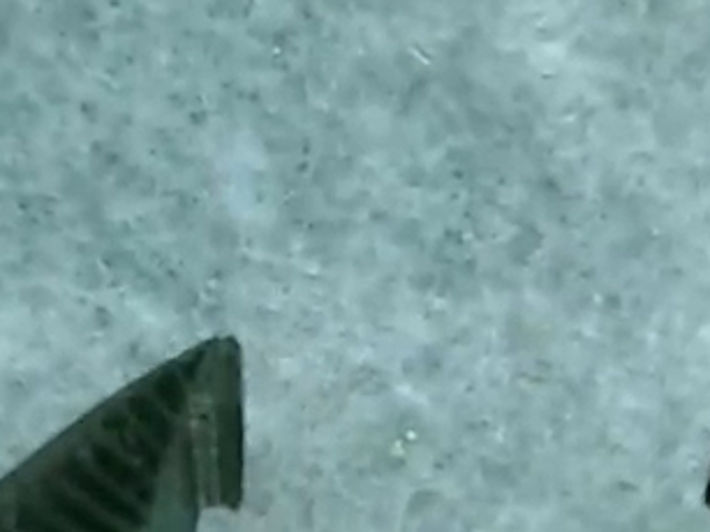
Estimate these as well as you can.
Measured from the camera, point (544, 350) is 138mm away.
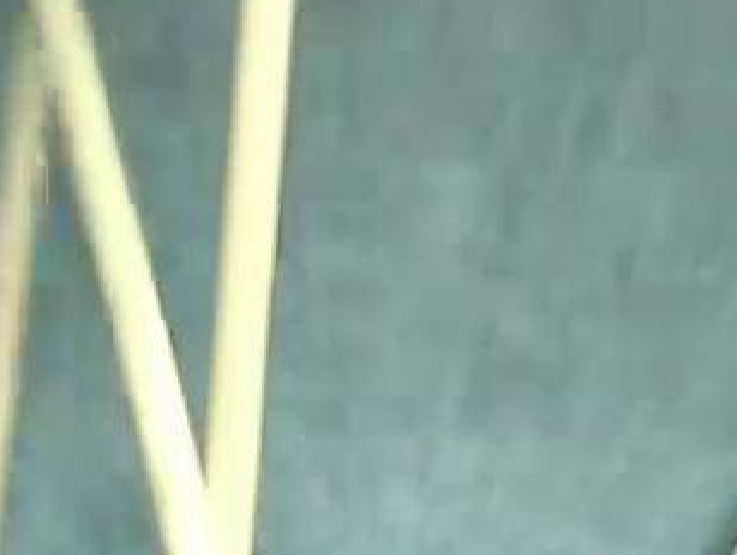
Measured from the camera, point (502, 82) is 181mm away.
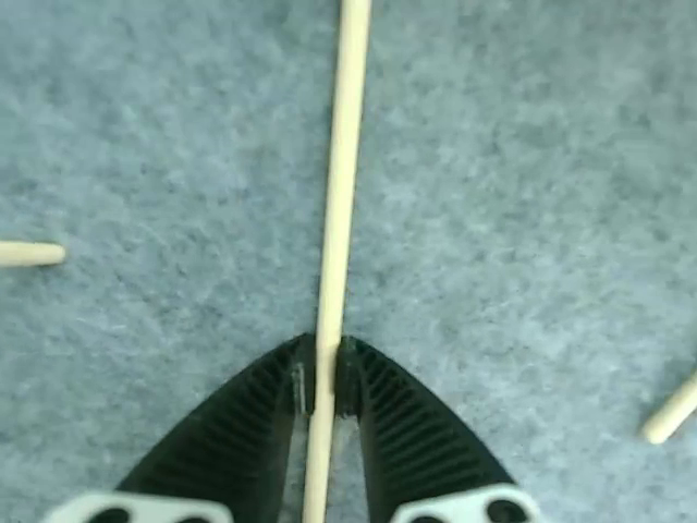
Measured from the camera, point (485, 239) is 125mm away.
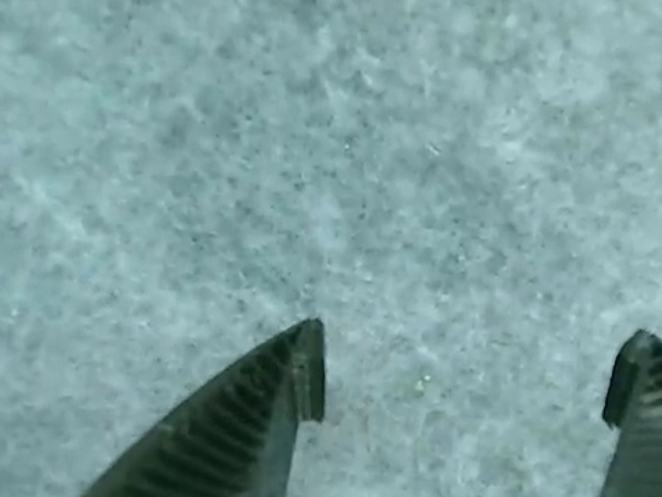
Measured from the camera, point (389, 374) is 135mm away.
